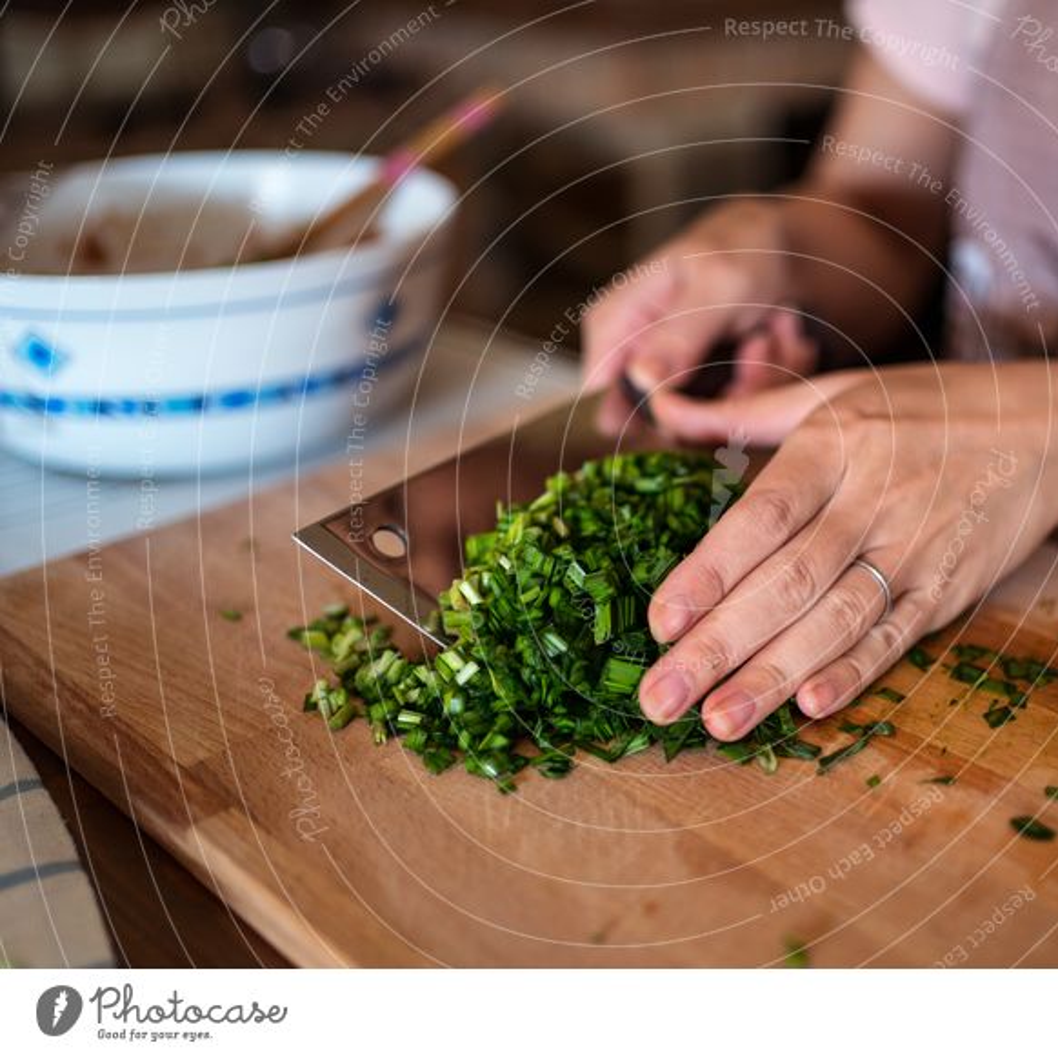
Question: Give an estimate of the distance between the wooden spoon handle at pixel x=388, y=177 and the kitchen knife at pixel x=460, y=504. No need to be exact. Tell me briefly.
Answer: About 19 cm apart.

